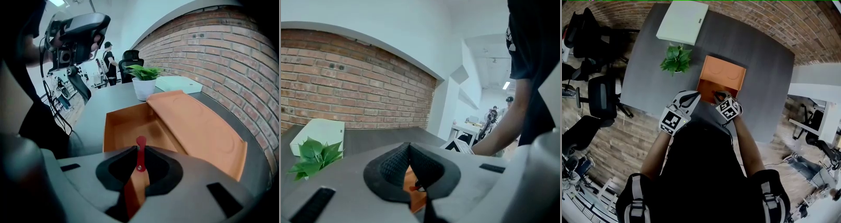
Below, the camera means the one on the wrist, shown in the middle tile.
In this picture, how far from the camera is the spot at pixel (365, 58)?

44 cm

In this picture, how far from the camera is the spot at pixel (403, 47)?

50 cm

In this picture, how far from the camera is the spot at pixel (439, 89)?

108 cm

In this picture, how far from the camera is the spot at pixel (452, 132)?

190 cm

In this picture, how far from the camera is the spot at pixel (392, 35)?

41 cm

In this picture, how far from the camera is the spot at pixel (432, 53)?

74 cm

